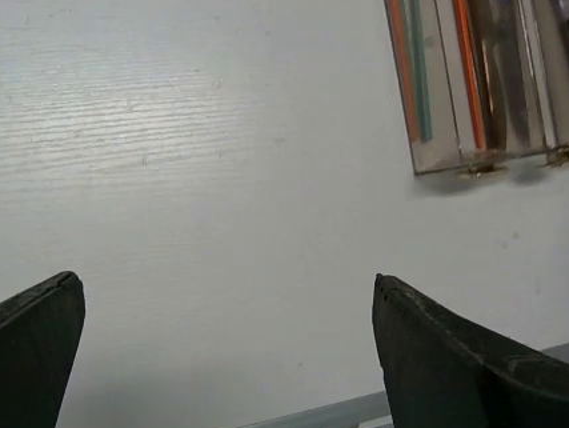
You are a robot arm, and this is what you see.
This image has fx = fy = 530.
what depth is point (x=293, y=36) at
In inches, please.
16.3

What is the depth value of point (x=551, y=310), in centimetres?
49.1

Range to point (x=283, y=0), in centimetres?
41.1

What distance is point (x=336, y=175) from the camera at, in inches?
16.5

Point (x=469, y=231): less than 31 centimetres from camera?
nope

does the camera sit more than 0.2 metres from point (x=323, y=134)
yep

